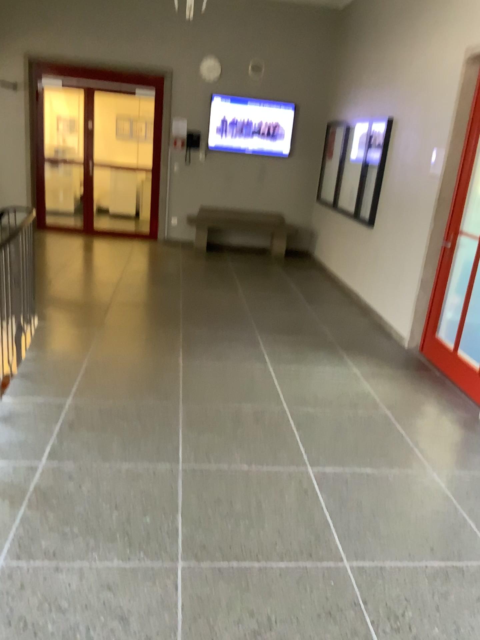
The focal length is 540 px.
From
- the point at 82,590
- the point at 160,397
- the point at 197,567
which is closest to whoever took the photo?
the point at 82,590

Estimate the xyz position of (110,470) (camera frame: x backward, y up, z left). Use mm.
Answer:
(-2611, -765, 629)

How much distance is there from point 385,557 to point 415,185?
348cm

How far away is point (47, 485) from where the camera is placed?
97.0 inches

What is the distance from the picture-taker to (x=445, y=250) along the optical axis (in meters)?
4.47

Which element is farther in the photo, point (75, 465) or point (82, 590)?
point (75, 465)

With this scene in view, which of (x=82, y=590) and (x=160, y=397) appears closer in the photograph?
(x=82, y=590)

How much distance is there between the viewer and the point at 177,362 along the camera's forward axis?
12.7 ft

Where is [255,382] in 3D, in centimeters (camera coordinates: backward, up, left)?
(-369, -48, -11)

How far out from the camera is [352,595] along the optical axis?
80.2 inches

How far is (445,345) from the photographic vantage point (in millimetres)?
4324

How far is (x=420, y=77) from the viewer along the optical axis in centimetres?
475

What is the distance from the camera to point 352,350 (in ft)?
14.6

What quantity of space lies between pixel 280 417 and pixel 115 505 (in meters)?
1.21

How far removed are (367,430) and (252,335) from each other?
1.56 m

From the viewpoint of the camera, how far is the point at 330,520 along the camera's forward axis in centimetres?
242

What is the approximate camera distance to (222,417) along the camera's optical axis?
3.19m

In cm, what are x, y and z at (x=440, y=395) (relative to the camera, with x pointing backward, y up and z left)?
(-379, -58, -142)

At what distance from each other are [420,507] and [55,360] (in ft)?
8.21

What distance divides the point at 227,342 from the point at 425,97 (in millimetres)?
2730

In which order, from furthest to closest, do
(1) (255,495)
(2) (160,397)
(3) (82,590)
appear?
(2) (160,397), (1) (255,495), (3) (82,590)

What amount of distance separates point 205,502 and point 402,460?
1161mm
